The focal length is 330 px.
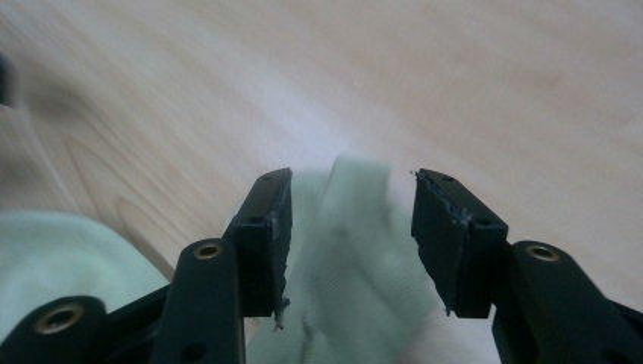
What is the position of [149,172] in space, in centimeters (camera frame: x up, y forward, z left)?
(0.5, 15.8, 8.2)

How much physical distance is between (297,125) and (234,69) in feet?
0.18

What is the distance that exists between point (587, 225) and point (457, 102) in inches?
3.40

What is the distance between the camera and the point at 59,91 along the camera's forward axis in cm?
17.9

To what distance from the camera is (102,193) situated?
0.496ft

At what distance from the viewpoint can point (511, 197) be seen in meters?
0.16

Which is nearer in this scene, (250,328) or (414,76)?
(250,328)

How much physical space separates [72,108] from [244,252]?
0.530 feet

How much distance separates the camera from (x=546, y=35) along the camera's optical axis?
21.4 centimetres

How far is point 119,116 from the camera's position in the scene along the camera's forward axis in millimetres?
173

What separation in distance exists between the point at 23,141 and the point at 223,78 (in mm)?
104

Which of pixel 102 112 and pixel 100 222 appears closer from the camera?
pixel 100 222

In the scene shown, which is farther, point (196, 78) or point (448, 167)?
point (196, 78)

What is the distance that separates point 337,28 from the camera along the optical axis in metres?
0.21

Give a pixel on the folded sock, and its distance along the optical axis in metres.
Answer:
(345, 279), 0.137 metres

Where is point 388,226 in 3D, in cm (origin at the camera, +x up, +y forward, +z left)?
(-1.9, 14.2, -3.0)

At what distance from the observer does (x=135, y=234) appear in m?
0.14

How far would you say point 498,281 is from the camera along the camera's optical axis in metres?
0.07
